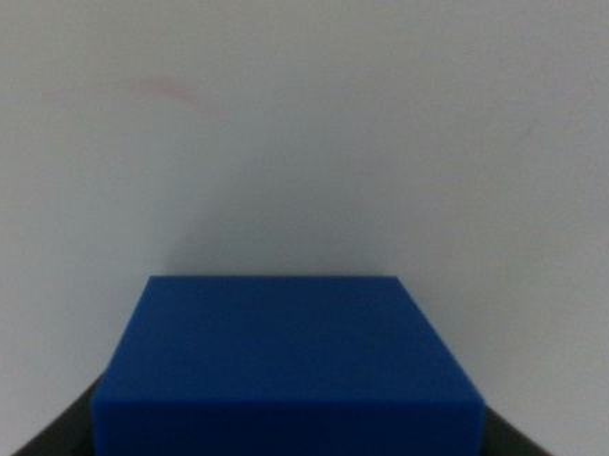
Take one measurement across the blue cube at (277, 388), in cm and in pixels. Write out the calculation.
Real size ~ 5.2 cm
Edge pixels: (97, 388), (475, 388)
Size in pixels = 475 - 97 = 378 px
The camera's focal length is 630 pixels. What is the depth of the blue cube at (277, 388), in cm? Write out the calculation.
Depth = focal length * real size / size in pixels = 630 * 5.2 / 378 = 8.7 cm
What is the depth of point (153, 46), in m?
0.114
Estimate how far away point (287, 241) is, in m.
0.123
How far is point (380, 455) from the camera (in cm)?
8.5
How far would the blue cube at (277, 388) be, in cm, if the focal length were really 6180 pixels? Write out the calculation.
Depth = focal length * real size / size in pixels = 6180 * 5.2 / 378 = 85.0 cm
